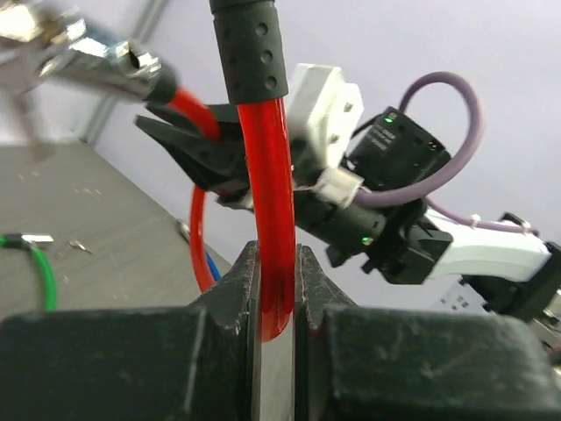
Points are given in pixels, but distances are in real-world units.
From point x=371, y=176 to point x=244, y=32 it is 0.19 m.
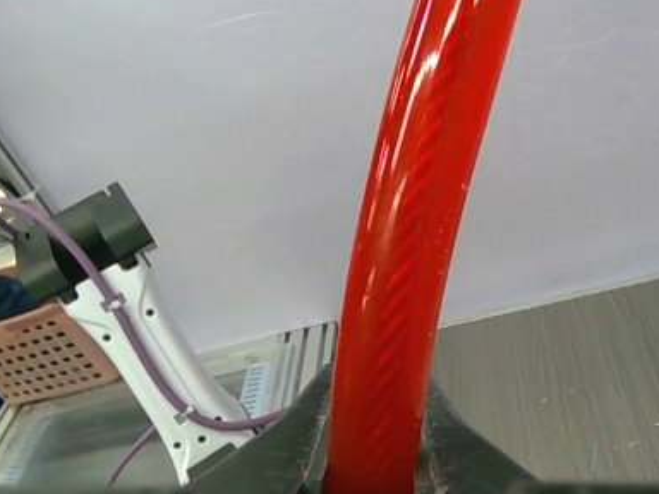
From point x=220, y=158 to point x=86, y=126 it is 0.17 m.
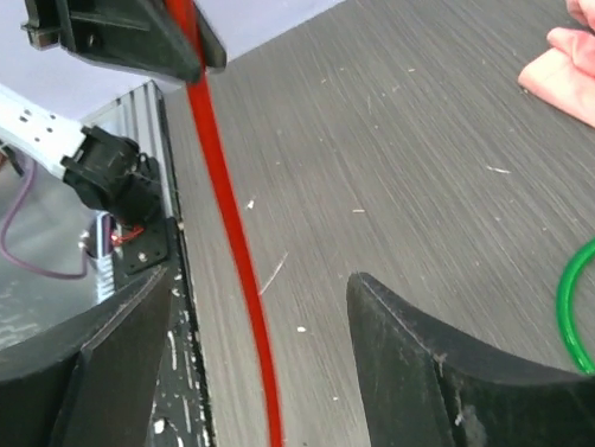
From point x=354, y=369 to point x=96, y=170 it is 0.37 m.
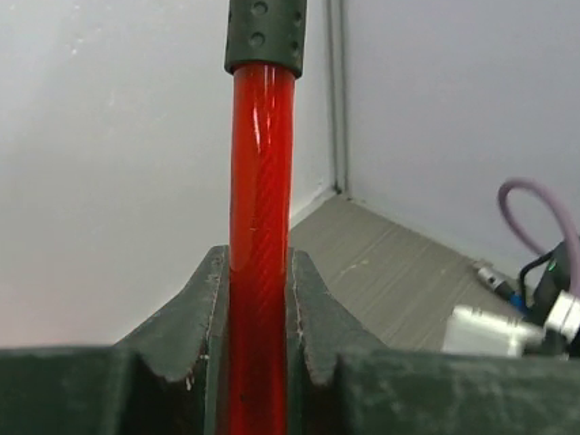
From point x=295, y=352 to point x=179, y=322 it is 0.02 m.
